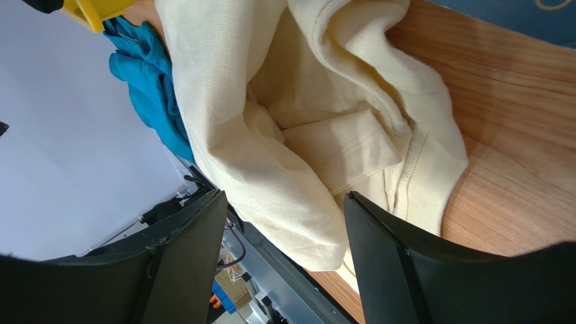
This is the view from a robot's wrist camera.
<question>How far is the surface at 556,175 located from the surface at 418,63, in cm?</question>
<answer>The vector from the surface at 556,175 to the surface at 418,63 has a length of 6.6 centimeters.</answer>
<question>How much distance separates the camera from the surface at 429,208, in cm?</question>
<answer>The depth of the surface at 429,208 is 16.6 centimeters.</answer>
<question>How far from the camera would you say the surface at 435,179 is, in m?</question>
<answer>The z-distance from the camera to the surface at 435,179 is 0.151 meters.</answer>
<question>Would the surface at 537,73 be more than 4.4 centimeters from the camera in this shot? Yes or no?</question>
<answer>Yes.</answer>
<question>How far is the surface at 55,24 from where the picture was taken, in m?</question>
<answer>Looking through the camera, the surface at 55,24 is about 0.556 meters away.</answer>
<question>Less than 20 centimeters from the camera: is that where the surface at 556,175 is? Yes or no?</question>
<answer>Yes.</answer>
